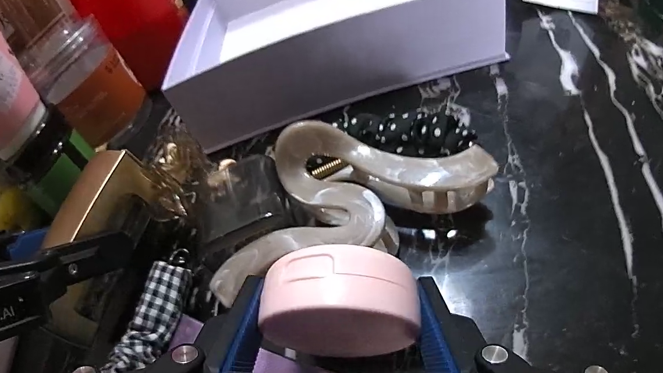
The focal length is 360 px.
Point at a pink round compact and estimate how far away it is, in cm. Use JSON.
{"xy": [333, 300], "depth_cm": 8.8}
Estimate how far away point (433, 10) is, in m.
0.183
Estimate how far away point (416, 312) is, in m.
0.097
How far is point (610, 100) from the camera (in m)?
0.172
